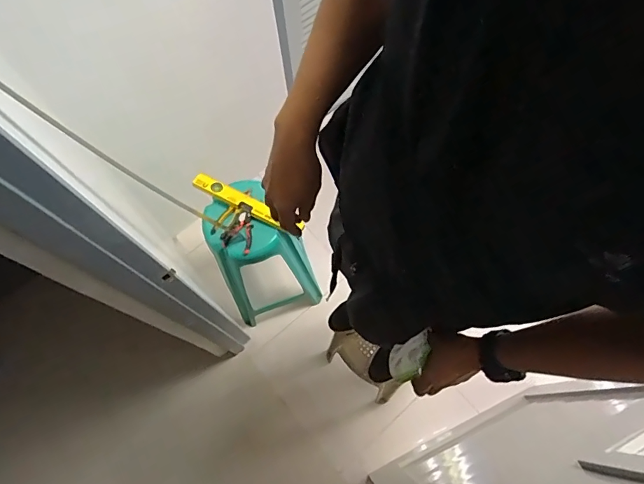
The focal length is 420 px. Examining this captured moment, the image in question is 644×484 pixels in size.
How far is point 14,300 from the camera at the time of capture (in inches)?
76.88

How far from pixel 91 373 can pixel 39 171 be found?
1932mm

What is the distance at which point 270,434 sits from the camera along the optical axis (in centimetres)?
176.3

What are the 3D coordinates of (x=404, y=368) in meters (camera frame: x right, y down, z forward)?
(0.130, 0.199, 0.665)

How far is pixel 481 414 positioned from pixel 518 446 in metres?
0.57

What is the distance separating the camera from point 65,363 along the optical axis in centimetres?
211.8

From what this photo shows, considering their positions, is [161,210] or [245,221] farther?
[161,210]

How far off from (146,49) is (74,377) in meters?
1.65

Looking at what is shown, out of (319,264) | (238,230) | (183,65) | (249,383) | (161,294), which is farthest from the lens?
(249,383)

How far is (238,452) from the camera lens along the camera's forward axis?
68.49 inches

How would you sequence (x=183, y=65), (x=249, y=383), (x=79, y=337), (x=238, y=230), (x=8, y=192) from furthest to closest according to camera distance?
(x=79, y=337) → (x=249, y=383) → (x=183, y=65) → (x=238, y=230) → (x=8, y=192)

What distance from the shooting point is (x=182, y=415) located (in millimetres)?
1790

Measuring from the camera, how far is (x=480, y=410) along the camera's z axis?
1.71m

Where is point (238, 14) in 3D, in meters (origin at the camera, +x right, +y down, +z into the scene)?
(-0.300, -0.812, 1.513)

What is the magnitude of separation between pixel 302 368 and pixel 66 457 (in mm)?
1189

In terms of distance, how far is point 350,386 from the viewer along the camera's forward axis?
5.949ft

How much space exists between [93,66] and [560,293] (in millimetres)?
1451

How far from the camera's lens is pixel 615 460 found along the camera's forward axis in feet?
2.34

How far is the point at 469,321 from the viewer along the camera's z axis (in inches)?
23.07

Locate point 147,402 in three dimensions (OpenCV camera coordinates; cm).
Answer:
(-93.5, 86.0, 226.3)

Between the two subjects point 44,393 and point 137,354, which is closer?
point 44,393

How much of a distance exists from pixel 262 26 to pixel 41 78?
30.31 inches

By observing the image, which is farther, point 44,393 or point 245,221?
point 44,393
